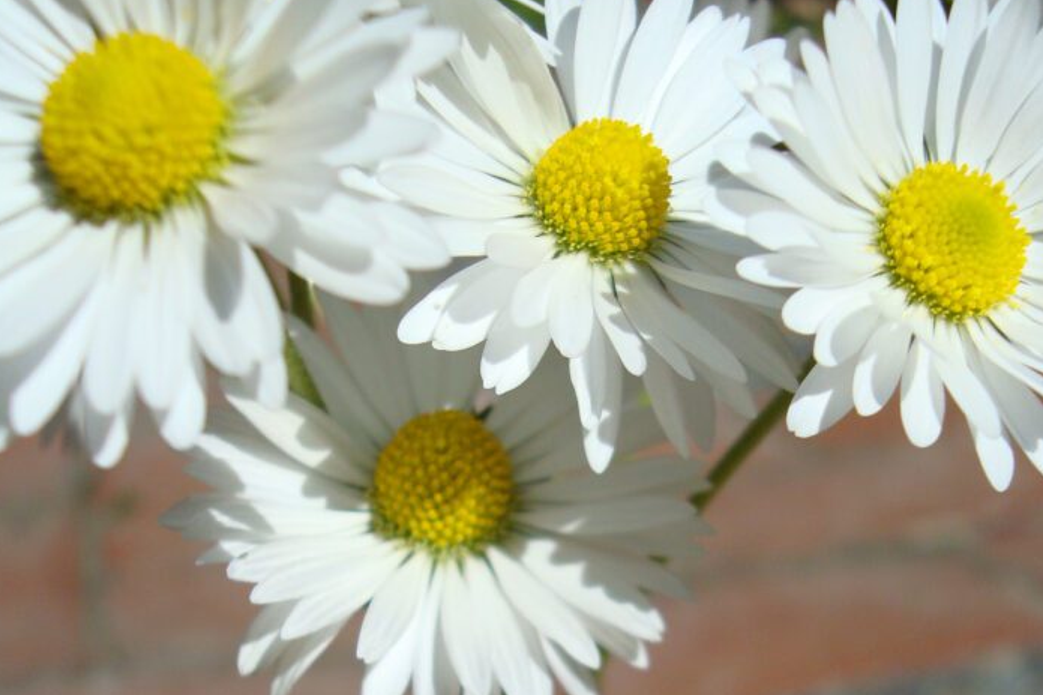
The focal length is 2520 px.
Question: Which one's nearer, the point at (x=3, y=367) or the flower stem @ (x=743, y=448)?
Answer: The point at (x=3, y=367).

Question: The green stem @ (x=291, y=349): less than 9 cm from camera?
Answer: No.

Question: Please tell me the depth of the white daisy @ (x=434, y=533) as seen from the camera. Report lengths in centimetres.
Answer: Roughly 12.7 cm.

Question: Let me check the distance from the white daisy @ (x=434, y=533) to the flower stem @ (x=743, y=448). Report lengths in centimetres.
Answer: Roughly 1.8 cm.

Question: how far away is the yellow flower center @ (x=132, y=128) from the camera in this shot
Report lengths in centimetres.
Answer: Roughly 11.2 cm.

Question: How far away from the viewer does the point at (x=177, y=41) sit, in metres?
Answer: Roughly 0.115 m.

